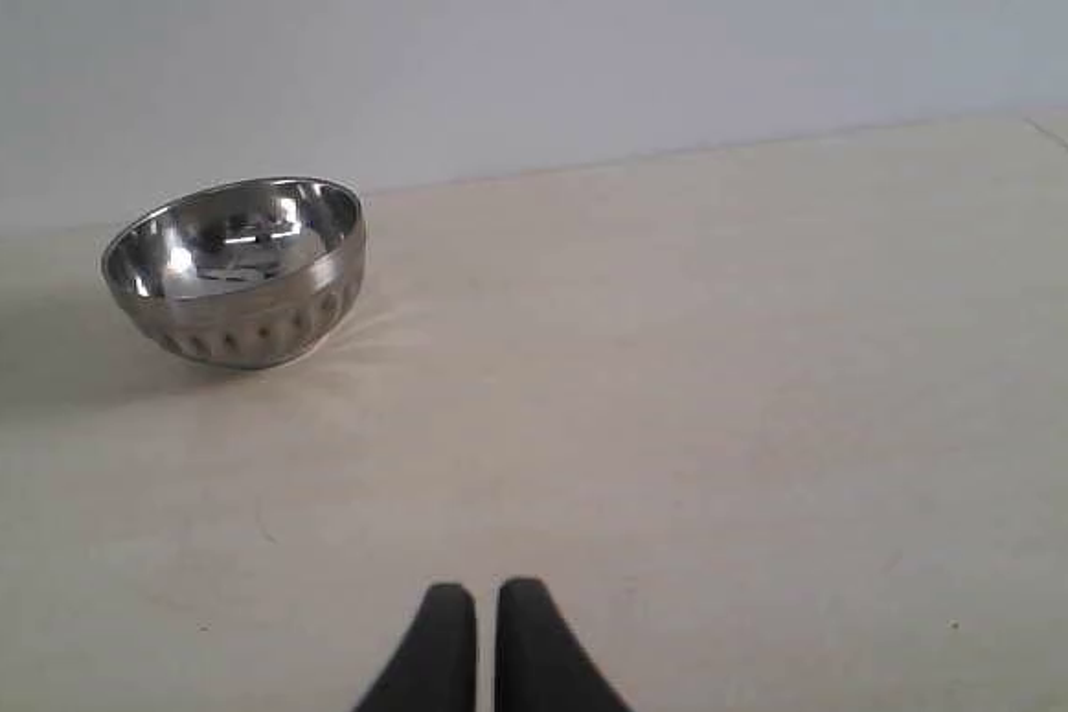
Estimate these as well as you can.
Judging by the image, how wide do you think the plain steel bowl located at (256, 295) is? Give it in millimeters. 126 mm.
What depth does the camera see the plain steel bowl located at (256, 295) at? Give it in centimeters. 42.3 cm.
